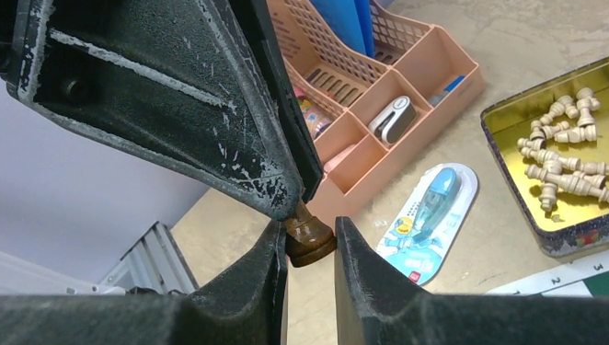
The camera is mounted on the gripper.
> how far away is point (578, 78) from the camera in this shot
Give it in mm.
430 mm.
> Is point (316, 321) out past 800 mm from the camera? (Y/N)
N.
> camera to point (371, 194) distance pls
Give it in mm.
523 mm.
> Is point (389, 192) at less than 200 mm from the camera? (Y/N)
N.
